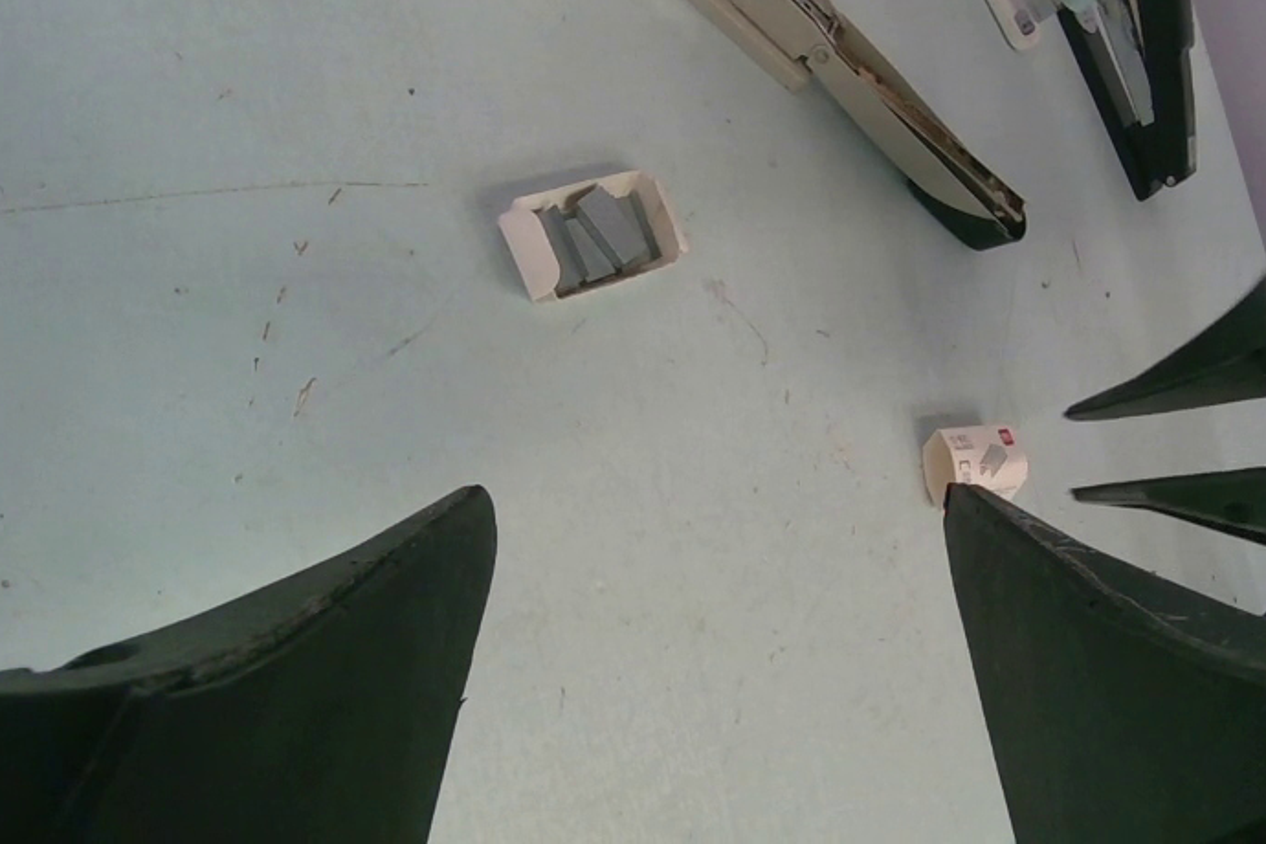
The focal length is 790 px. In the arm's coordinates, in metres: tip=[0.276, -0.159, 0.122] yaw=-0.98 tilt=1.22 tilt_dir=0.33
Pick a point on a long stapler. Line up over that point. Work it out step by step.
Long stapler: at (769, 8)
Where the gripper would land: (502, 545)
Error right in the image ≈ 0.090 m
Error up in the image ≈ 0.225 m
Image right, in the arm's axes = (cos(yaw), sin(yaw)) = (cos(-0.98), sin(-0.98)) = (0.557, -0.830)
Image up, in the arm's axes = (-sin(yaw), cos(yaw)) = (0.830, 0.557)
Move = error right × image right + error up × image up = 0.090 × (0.557, -0.830) + 0.225 × (0.830, 0.557) = (0.237, 0.051) m
Goal = tip + move = (0.276, -0.159) + (0.237, 0.051) = (0.513, -0.108) m
Distance to move = √(0.237² + 0.051²) = 0.242 m
Lined up before moving (within 0.02 m)? 0.242 ≥ 0.02, so no
